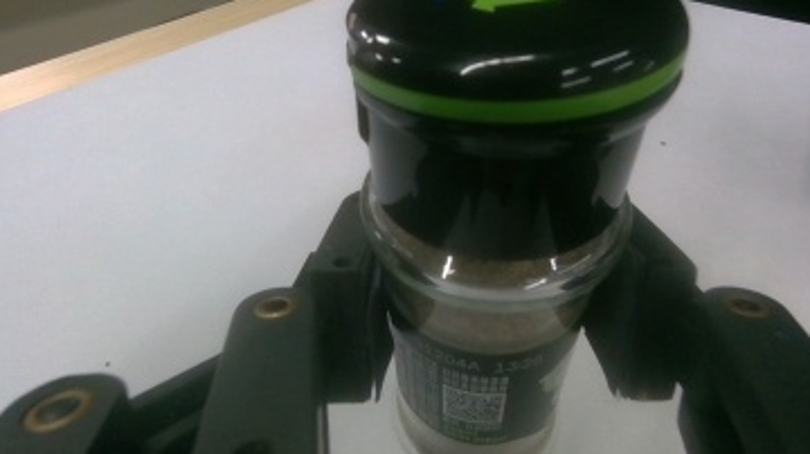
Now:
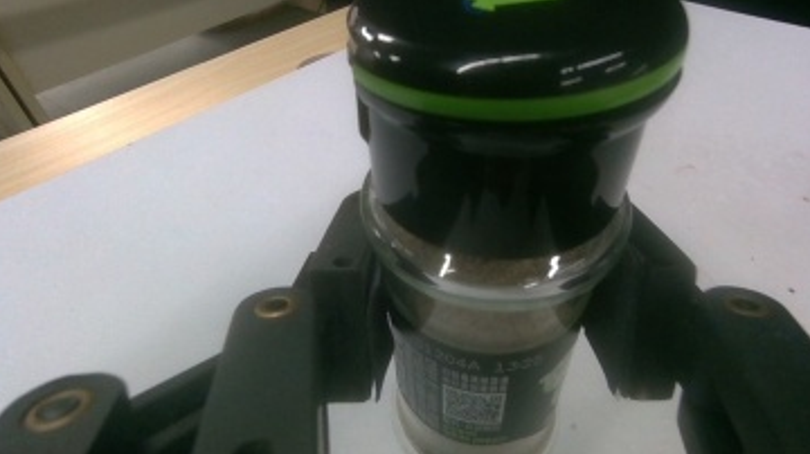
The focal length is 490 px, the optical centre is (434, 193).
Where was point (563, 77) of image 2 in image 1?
on the gripper
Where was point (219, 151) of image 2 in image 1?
[141, 97]
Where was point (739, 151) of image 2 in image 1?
hidden
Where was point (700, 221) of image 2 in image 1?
hidden
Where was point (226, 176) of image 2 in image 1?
[145, 116]
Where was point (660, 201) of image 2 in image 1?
hidden
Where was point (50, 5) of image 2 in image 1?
out of view
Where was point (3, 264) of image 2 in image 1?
out of view
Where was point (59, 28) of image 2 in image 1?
out of view
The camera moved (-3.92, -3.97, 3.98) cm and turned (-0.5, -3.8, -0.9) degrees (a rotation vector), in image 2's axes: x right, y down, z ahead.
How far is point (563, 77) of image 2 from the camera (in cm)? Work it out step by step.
Match in image 1: it moves with the camera, so can't triangulate
Depth by eye ≈ 4.2 cm
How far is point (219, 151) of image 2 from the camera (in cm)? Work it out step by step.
Match in image 1: (141, 97)
Lens distortion: small
With the camera's turn undone = (141, 97) rotated by (0.5, 3.8, 0.9) degrees = (185, 92)
Parallax in y = 92 − 151 = -59 px
Pixels from centre = 92 − 193 = -101 px
Depth = (focal length × move down − pixels from centre × move ahead) ÷ parallax = (490 × (-3.97) − (-101) × 3.98) ÷ (-59) = (-1945.3 − (-401.98)) ÷ (-59) = -1543.32 ÷ (-59) = 26.2 cm
